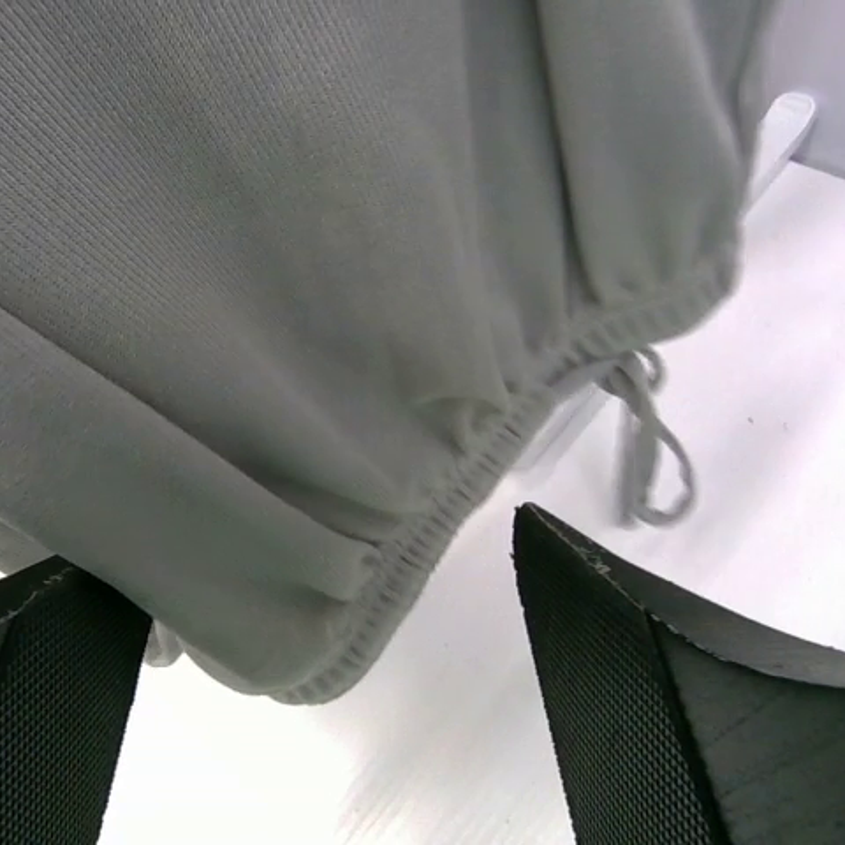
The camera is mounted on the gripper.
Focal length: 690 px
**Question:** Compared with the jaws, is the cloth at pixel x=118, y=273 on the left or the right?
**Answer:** Left, I think.

